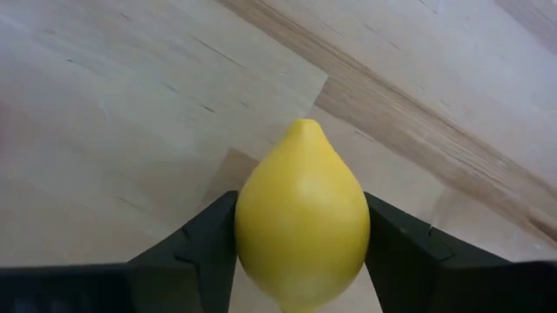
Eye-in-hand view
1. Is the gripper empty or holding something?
Holding something
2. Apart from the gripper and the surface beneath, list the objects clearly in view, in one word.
Lemon
3. What's the camera's distance to the spot at pixel (469, 155)?
About 13.2 cm
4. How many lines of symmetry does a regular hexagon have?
A regular hexagon has six lines of symmetry.
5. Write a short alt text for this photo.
A yellow lemon is held between dark gripper fingers above a wooden surface.
6. Need the farther of the yellow toy lemon @ (299, 213) and the spot at pixel (270, 24) from the camera.
The spot at pixel (270, 24)
7. Range to the spot at pixel (148, 193)?
About 10.5 cm
